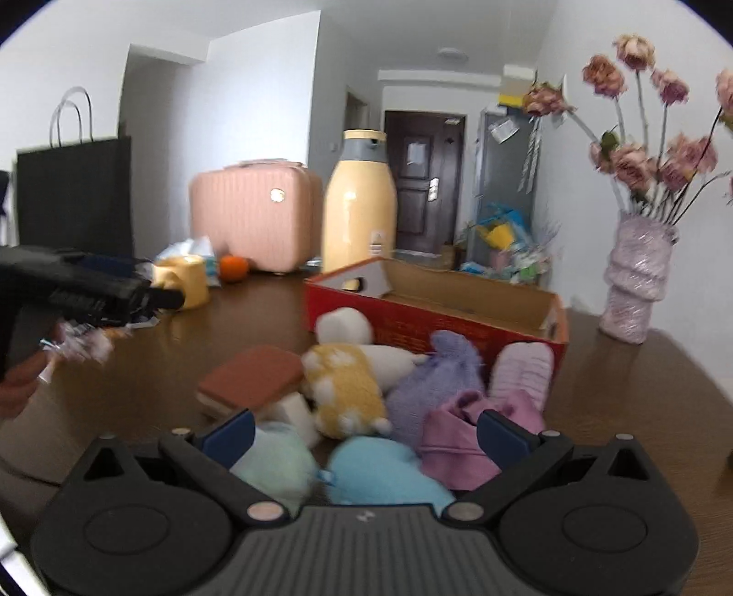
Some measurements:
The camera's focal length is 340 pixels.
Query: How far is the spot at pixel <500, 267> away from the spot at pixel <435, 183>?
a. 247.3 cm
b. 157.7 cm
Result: a
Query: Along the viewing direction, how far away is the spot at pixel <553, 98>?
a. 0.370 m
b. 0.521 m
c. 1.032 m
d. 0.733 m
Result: a
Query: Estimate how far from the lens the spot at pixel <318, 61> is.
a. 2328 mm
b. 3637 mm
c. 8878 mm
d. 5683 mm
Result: a
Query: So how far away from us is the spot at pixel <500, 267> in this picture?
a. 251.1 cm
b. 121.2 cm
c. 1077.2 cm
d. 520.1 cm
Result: a
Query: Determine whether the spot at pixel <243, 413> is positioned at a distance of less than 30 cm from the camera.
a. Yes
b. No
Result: a
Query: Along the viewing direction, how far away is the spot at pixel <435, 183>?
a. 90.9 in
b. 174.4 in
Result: b
